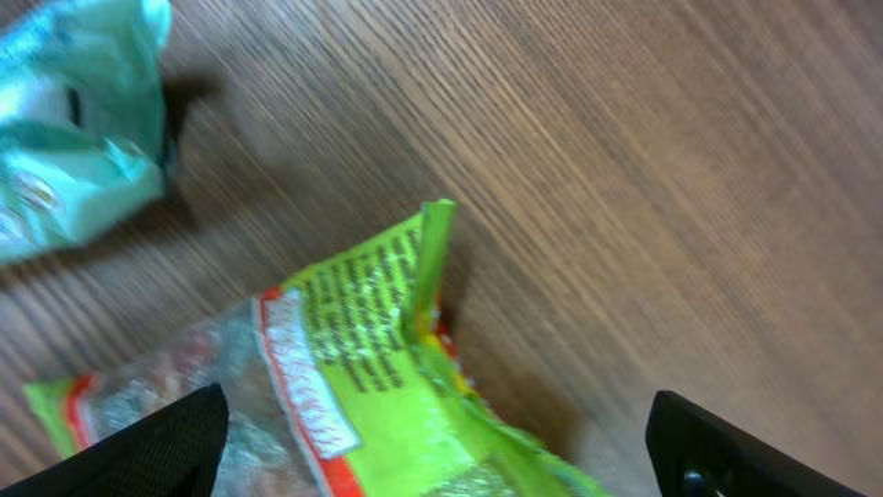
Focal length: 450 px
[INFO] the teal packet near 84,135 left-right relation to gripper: Left.
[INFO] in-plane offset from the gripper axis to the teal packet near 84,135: 9.5 centimetres to the left, then 4.9 centimetres up.
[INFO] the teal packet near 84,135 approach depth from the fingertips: 4.9 centimetres.
